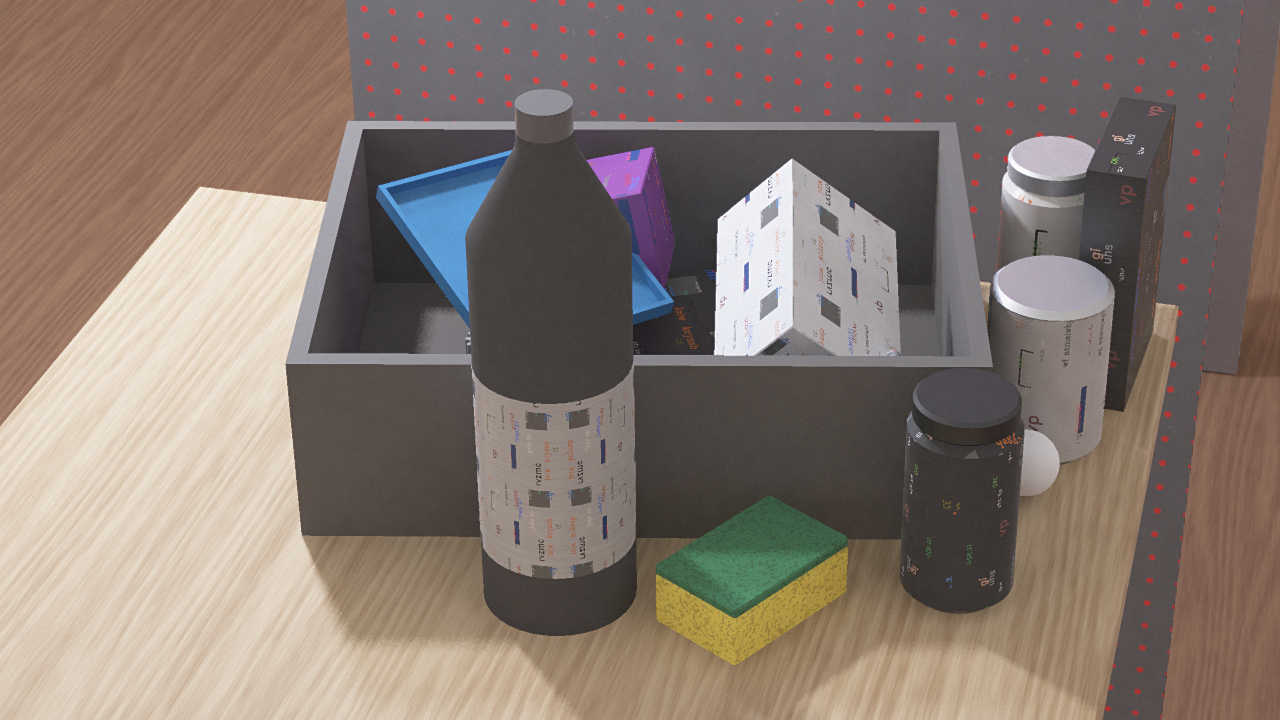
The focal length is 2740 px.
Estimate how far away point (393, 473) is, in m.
1.593
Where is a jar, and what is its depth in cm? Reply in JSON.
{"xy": [961, 490], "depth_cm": 149.5}
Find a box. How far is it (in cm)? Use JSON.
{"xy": [804, 273], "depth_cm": 160.6}
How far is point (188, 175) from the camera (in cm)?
358.7
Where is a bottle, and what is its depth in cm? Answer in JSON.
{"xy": [553, 383], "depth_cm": 144.5}
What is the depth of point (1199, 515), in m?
2.914
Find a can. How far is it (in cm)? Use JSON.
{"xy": [1054, 346], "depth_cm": 162.0}
